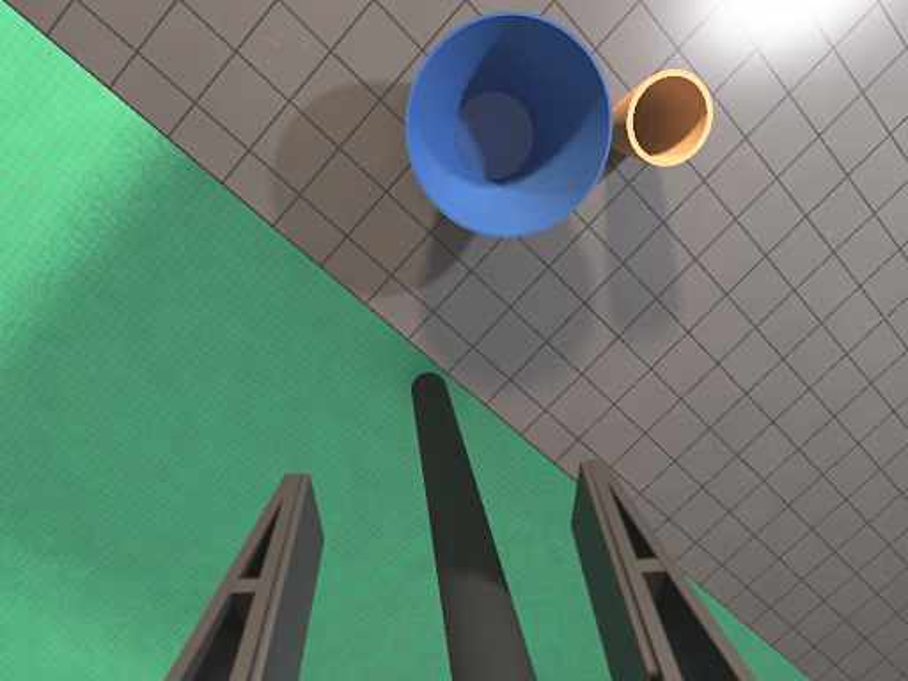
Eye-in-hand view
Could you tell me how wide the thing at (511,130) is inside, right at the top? about 0.13m
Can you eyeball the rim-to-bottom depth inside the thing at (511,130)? about 0.06m
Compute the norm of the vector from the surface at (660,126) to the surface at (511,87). about 0.11m
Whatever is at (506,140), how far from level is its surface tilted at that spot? about 0 degrees
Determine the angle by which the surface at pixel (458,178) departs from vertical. about 32 degrees
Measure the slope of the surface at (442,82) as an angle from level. about 59 degrees
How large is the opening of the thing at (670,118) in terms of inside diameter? about 0.05m
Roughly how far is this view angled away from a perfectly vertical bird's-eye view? about 19 degrees
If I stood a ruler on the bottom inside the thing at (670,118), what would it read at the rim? about 0.06m
